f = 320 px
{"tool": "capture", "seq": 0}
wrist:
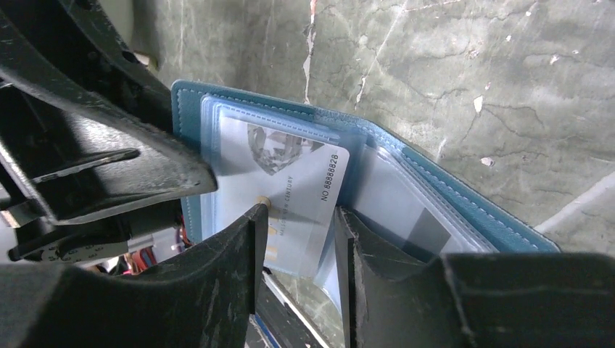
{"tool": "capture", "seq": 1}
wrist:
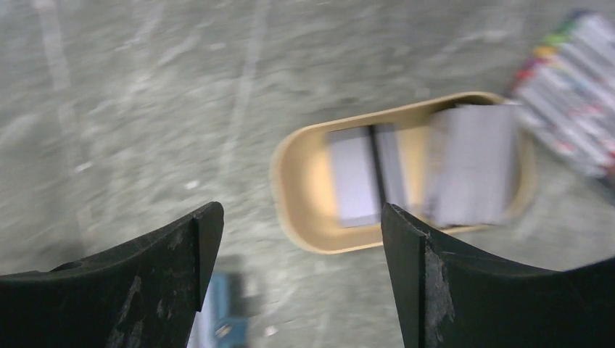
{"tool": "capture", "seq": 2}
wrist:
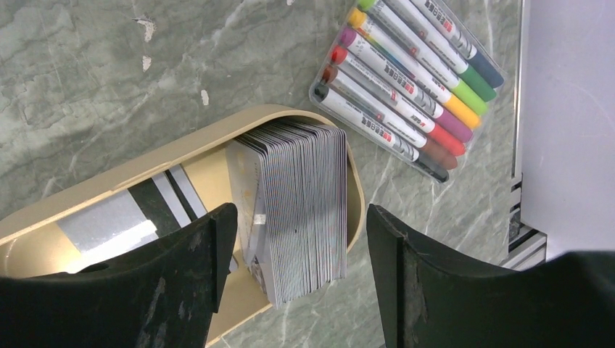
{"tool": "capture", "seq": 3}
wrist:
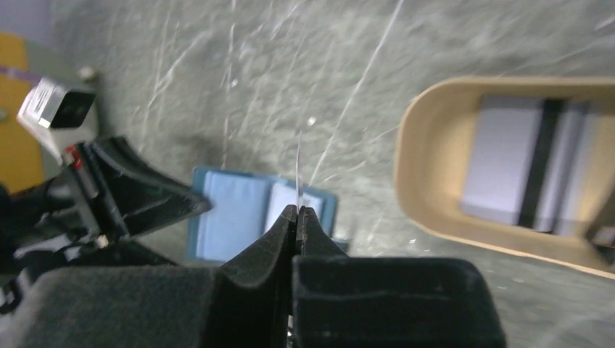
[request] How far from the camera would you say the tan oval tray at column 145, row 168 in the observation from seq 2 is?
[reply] around 13.6cm
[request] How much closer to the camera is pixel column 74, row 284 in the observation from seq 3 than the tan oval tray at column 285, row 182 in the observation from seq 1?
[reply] 24.2cm
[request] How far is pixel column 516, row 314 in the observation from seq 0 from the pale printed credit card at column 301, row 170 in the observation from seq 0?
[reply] around 10.9cm
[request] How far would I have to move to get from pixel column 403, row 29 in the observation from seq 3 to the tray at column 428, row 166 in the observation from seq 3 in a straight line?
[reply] around 11.0cm
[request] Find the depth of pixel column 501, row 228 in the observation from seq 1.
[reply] around 27.7cm
